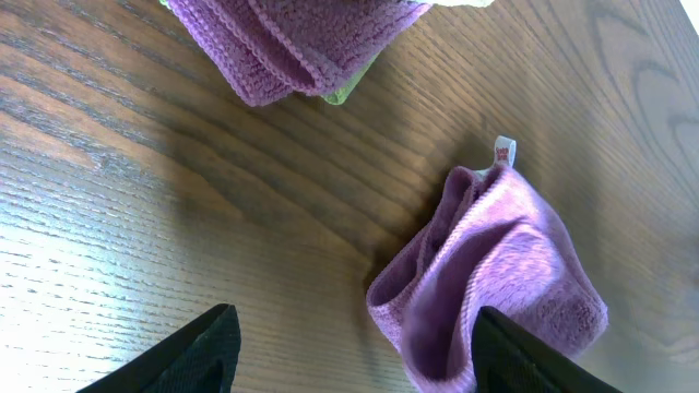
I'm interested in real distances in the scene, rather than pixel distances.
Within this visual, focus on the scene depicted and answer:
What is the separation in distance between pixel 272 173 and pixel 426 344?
0.374 feet

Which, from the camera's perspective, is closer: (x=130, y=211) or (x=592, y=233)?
(x=130, y=211)

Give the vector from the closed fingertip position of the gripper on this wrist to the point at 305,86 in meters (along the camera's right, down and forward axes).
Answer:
(-0.015, -0.072, 0.028)

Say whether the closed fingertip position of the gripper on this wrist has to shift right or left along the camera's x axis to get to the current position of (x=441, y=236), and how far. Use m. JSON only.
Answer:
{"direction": "right", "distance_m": 0.053}

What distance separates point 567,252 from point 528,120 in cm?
10.8

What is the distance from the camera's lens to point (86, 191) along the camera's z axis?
0.136 meters

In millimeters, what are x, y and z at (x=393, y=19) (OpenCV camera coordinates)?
(17, -73, 144)

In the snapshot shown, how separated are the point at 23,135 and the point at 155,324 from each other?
0.089 m

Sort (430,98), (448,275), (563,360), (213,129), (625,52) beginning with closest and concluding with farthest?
(563,360) < (213,129) < (448,275) < (430,98) < (625,52)

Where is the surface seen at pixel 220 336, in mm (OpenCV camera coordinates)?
(-31, 33, 84)

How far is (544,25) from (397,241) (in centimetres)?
19.7

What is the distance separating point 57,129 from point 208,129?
0.172 feet

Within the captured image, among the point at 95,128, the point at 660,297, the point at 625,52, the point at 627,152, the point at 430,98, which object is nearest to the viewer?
the point at 95,128

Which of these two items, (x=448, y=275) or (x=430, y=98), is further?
(x=430, y=98)

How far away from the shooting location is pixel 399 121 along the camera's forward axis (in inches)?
8.06

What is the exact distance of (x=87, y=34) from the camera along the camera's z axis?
131 millimetres

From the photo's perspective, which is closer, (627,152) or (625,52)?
(625,52)

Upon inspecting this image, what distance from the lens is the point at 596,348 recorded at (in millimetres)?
364

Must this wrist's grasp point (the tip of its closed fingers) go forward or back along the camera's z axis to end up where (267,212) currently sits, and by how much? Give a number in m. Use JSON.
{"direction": "forward", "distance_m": 0.077}

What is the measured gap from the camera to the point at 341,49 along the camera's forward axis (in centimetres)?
13.1

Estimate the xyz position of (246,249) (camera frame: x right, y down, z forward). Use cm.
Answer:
(-5.1, 2.5, 17.0)

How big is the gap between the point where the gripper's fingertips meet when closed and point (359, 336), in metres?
0.125

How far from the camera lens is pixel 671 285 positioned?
0.441m

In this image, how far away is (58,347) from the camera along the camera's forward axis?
5.43 inches

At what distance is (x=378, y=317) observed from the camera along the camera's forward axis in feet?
0.628

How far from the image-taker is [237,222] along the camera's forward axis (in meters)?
0.166

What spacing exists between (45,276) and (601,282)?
1.402 ft
